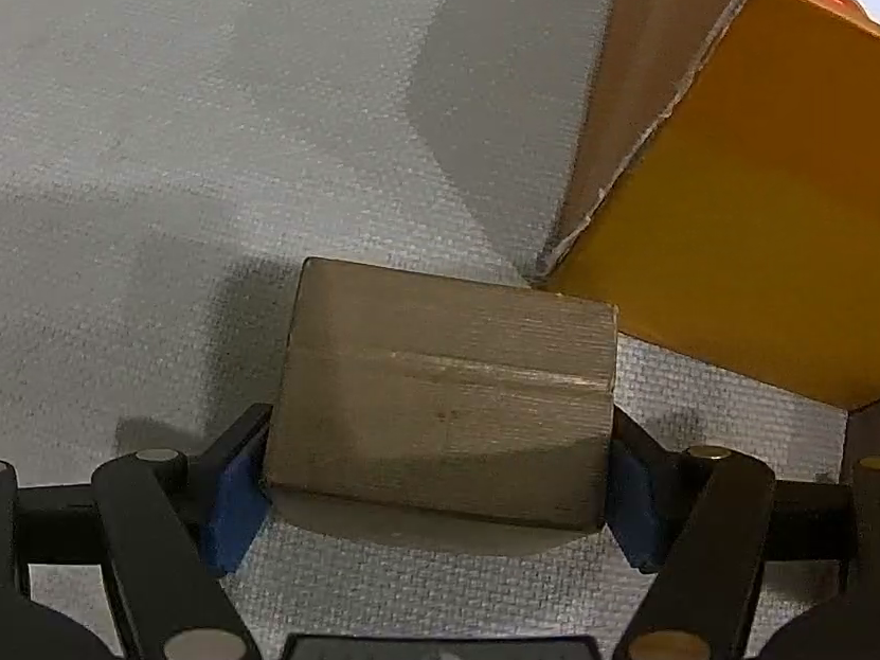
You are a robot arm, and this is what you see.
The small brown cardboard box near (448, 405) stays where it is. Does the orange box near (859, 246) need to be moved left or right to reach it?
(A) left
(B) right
A
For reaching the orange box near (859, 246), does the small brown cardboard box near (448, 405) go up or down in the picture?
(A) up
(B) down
A
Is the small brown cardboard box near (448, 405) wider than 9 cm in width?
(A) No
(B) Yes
A
